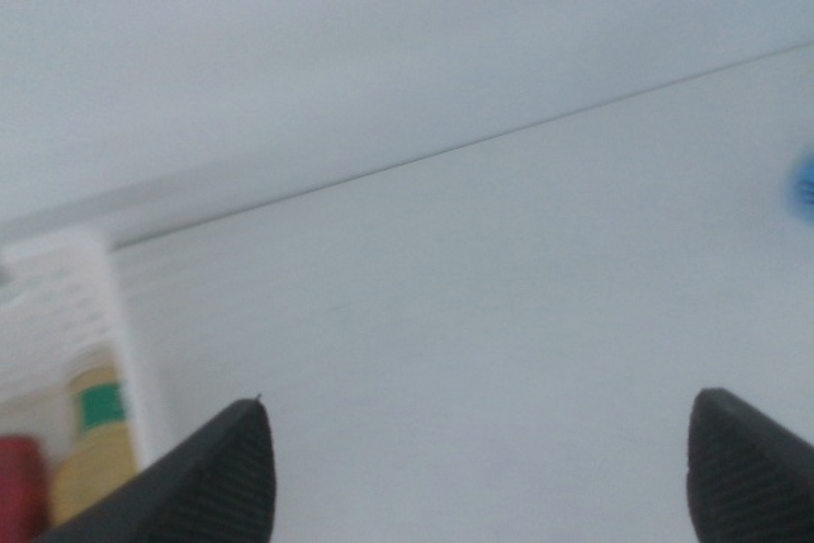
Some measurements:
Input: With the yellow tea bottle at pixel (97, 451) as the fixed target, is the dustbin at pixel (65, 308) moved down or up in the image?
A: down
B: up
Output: A
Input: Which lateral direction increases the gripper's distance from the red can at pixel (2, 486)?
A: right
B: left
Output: A
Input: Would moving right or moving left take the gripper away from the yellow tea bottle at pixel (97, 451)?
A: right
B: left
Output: A
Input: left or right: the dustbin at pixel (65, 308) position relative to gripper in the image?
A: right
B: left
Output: B
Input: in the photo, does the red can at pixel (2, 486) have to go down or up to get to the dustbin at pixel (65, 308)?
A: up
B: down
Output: A
